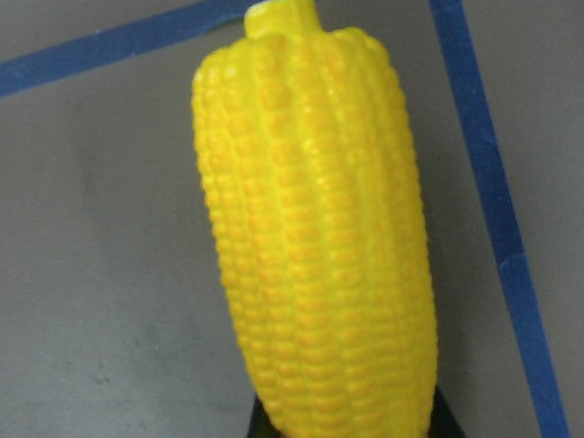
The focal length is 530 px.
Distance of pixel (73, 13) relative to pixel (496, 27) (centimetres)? Around 13.3 cm.
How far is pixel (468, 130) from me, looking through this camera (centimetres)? Somewhere near 17.1 cm.
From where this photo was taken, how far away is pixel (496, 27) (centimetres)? 16.7 cm, roughly.
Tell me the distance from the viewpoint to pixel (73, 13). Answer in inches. It's roughly 6.6 in from the lens.
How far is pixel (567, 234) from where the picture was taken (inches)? The depth is 6.9 in.
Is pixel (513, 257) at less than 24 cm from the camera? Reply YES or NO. YES
